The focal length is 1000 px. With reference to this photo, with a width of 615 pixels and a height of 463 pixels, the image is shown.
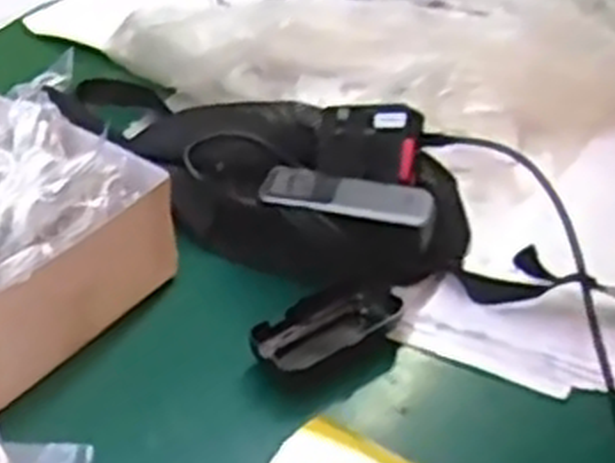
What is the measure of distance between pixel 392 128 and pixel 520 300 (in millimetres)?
164

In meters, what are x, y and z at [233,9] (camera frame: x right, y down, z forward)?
(-0.075, -0.222, 0.999)

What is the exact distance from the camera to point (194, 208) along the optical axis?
2.550 ft

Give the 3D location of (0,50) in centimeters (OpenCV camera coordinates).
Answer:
(-32.4, -19.2, 103.1)

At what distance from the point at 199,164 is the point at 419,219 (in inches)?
7.62

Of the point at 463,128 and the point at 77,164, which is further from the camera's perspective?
the point at 463,128

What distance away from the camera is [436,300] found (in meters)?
0.726

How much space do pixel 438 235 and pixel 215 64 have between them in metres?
0.293

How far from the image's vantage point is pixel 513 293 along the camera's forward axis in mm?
728

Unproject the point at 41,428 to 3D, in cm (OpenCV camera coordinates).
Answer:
(-16.7, 12.4, 61.7)

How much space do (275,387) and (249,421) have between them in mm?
31

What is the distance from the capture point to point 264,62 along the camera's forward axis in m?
0.940

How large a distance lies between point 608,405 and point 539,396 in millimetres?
46

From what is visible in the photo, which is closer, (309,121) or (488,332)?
(488,332)

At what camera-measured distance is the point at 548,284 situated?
2.359 feet

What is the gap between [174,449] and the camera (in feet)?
2.019

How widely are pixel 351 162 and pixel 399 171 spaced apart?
40mm

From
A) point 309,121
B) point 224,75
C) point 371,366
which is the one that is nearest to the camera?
point 371,366

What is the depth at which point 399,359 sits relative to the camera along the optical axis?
2.310 feet

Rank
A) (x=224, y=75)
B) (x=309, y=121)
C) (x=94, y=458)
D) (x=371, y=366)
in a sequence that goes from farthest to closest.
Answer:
(x=224, y=75)
(x=309, y=121)
(x=371, y=366)
(x=94, y=458)

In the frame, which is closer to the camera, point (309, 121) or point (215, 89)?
point (309, 121)

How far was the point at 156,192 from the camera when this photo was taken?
0.677 meters

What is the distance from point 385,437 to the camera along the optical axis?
2.124 feet
